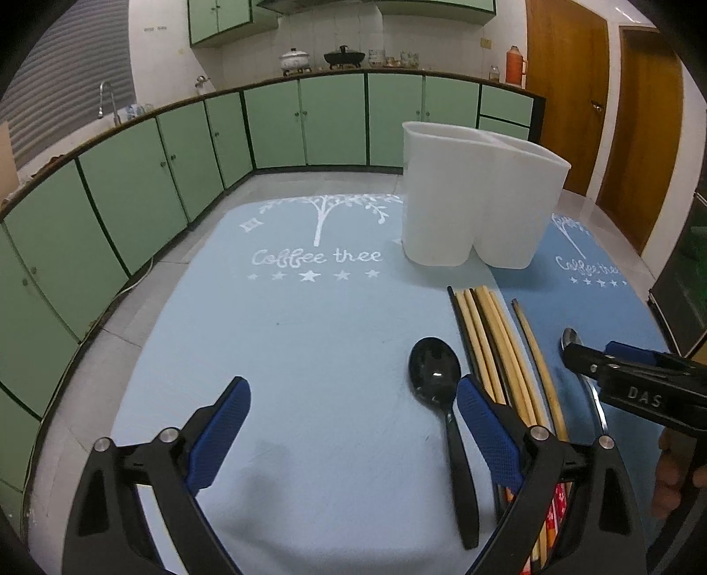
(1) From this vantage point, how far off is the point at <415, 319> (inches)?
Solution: Maybe 8.0 in.
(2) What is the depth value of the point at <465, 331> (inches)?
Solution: Depth: 7.5 in.
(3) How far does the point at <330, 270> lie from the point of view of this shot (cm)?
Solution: The depth is 24.5 cm.
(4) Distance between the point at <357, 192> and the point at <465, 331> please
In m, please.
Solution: 1.520 m or so.
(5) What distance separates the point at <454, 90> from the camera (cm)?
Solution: The camera is 122.0 cm from the point at <454, 90>.
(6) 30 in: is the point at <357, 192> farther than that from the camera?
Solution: yes
